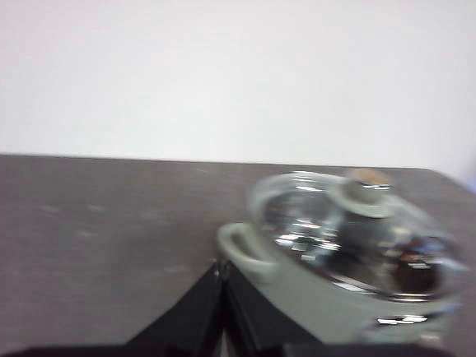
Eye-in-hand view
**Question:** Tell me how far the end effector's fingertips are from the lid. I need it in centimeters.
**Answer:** 33.9 cm away.

